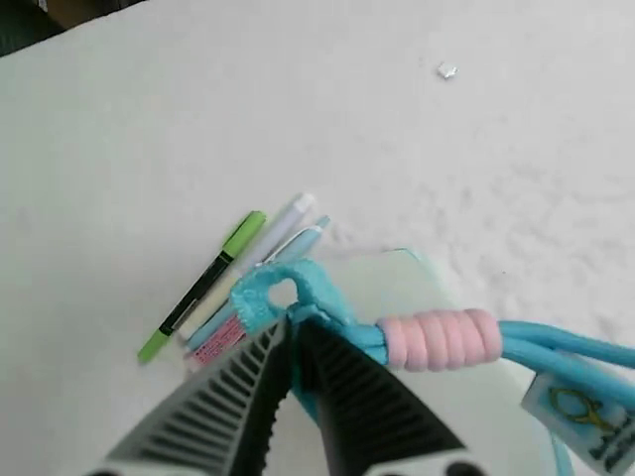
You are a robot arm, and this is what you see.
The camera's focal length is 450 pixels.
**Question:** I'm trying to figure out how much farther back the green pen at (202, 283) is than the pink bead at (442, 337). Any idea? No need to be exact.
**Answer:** Relative to the pink bead at (442, 337), the green pen at (202, 283) is further back by 196 mm.

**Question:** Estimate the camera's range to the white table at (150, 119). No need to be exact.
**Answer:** Relative to the camera, the white table at (150, 119) sits at a depth of 352 mm.

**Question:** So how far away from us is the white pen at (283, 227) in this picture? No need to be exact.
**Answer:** The camera's distance to the white pen at (283, 227) comes out to 319 mm.

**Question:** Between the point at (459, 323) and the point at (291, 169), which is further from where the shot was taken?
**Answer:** Of the two, the point at (291, 169) and the point at (459, 323), the farther is the point at (291, 169).

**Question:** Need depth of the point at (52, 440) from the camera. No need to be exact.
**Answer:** From the lens, the point at (52, 440) is about 313 mm away.

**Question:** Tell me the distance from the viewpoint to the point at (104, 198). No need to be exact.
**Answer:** In this image, the depth of the point at (104, 198) is roughly 348 mm.

